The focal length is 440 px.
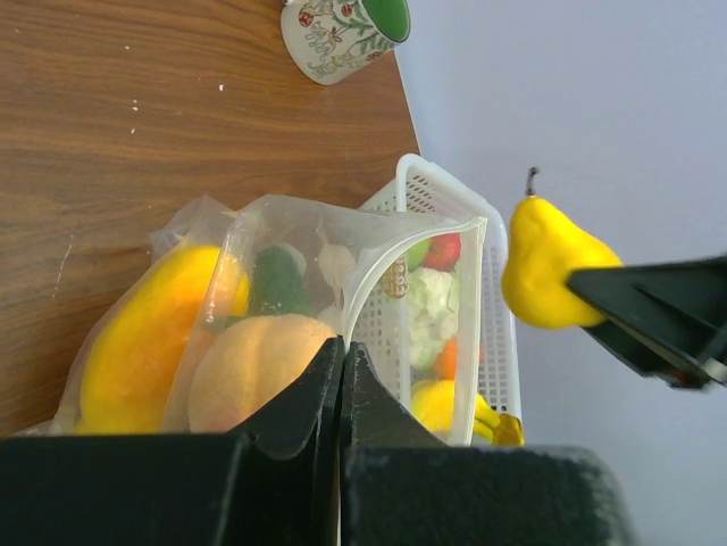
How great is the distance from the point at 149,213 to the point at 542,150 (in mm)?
537

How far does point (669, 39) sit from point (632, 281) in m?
0.45

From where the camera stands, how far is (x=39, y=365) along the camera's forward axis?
0.28m

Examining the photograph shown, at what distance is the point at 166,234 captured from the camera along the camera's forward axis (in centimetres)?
35.7

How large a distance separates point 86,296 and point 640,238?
63.4cm

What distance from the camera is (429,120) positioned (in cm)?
74.0

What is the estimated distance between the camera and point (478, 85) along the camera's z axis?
683 mm

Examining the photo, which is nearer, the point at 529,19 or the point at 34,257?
the point at 34,257

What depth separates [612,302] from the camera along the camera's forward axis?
26.8cm

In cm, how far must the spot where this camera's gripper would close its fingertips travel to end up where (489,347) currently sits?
49.9

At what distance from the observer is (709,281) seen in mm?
255

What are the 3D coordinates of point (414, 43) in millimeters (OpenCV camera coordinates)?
(72, -389, 736)

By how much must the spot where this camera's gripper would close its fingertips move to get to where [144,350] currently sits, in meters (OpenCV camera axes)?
(-0.111, 0.015, 0.083)

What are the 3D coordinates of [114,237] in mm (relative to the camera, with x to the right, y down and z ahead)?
(-191, -29, 326)

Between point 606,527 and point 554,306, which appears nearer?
point 606,527

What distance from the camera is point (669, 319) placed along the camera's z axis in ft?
0.84

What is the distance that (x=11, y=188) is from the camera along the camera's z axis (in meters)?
0.28

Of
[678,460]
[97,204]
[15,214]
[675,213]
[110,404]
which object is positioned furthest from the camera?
[678,460]

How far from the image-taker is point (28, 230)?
0.29m

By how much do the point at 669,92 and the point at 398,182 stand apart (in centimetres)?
38.2

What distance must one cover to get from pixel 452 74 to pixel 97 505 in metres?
0.77

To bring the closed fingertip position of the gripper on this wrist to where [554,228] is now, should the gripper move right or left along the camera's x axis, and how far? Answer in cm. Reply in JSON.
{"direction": "right", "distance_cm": 13.1}

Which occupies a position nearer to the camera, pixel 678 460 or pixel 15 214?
pixel 15 214

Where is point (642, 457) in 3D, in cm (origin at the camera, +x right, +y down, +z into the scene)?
(39.8, 26.5, 64.1)

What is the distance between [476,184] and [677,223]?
28.2 centimetres

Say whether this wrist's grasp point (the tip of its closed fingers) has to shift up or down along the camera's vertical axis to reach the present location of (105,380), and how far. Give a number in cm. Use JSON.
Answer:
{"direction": "down", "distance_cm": 3.0}

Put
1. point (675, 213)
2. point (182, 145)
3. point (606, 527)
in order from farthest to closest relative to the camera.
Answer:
1. point (675, 213)
2. point (182, 145)
3. point (606, 527)
